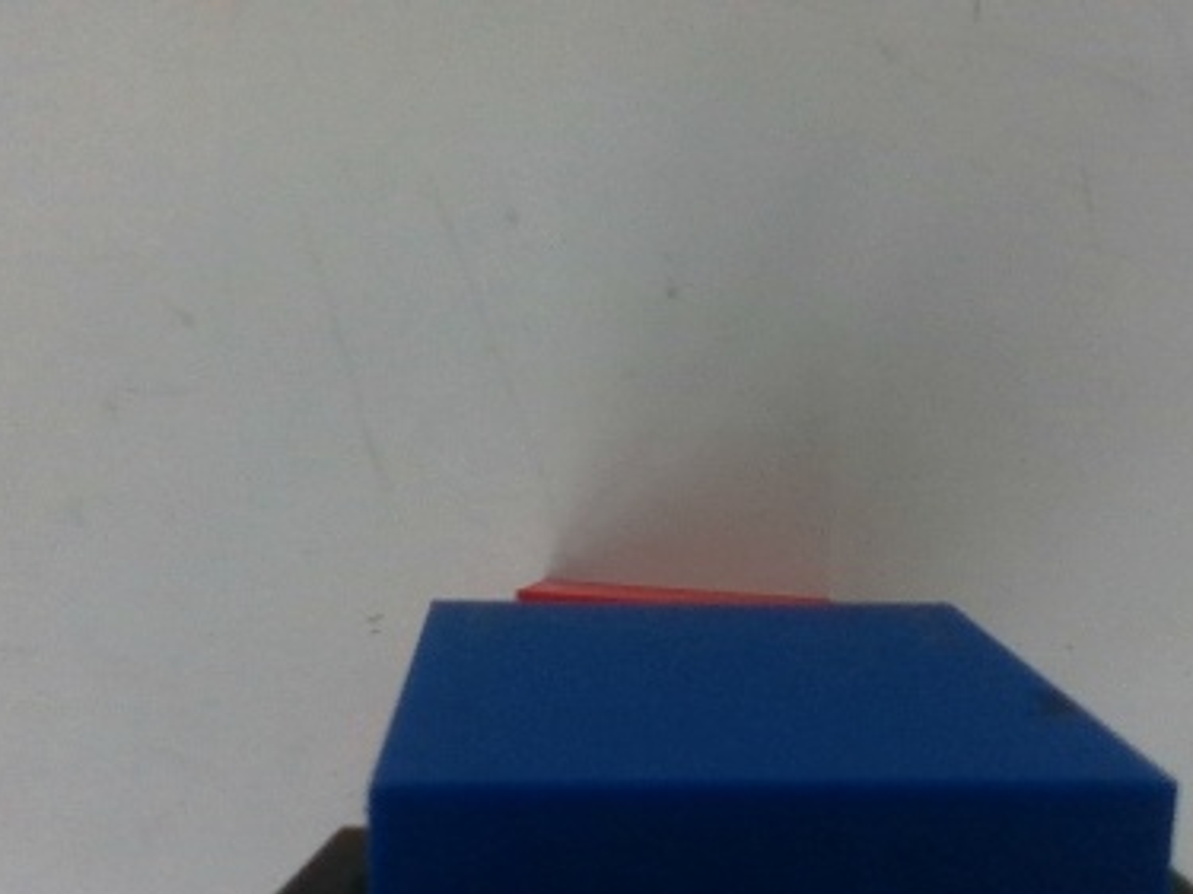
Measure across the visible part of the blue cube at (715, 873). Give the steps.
Physical size ≈ 5.6 cm
Endpoints: (370, 873), (1165, 873)
Size in pixels = 1165 − 370 = 795 px
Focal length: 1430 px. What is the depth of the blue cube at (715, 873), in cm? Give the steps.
Depth = focal length × physical size / size in pixels = 1430 × 5.6 / 795 = 10.1 cm
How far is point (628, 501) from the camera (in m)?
0.241
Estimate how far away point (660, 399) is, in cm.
24.2
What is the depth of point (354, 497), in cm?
23.8
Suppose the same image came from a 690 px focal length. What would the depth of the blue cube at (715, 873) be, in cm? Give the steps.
Depth = focal length × physical size / size in pixels = 690 × 5.6 / 795 = 4.9 cm
